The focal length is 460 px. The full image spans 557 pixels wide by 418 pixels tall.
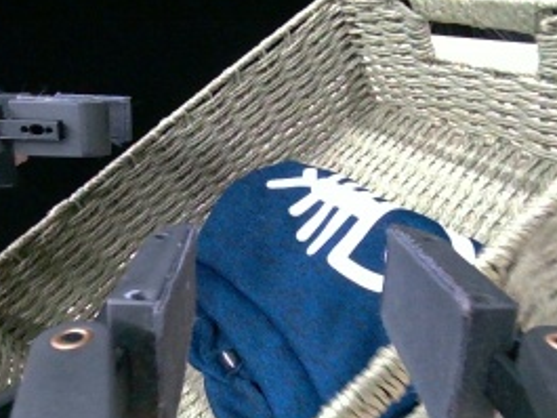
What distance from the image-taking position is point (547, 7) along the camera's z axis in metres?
0.254

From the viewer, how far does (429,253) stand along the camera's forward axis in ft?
0.292

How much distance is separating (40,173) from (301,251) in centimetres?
70.2

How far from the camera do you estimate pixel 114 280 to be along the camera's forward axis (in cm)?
36.5

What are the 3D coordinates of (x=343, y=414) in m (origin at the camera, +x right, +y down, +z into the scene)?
(0.021, 0.066, 0.145)

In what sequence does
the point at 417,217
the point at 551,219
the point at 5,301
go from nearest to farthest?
the point at 551,219
the point at 417,217
the point at 5,301

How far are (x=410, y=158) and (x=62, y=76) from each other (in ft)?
2.345

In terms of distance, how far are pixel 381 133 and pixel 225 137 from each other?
143mm

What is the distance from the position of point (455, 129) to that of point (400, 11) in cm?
10.4

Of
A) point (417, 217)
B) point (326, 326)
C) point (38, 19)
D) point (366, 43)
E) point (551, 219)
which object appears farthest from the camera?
point (38, 19)

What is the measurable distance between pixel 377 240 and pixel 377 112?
21.2cm

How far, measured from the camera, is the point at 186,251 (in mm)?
90

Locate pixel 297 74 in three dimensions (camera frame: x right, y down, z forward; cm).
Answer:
(1.5, -11.3, 39.1)

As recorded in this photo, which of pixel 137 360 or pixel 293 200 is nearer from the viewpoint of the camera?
pixel 137 360

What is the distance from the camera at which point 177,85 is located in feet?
3.181

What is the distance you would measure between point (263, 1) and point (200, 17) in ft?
0.525

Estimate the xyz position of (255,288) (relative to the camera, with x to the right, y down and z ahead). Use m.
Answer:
(-0.015, 0.050, 0.284)

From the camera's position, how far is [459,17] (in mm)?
300

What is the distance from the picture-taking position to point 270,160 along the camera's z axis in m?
0.408

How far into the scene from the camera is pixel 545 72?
282 mm

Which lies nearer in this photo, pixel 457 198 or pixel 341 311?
pixel 341 311

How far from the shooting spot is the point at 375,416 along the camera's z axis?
15.3 centimetres

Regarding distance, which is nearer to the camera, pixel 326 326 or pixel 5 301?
pixel 326 326
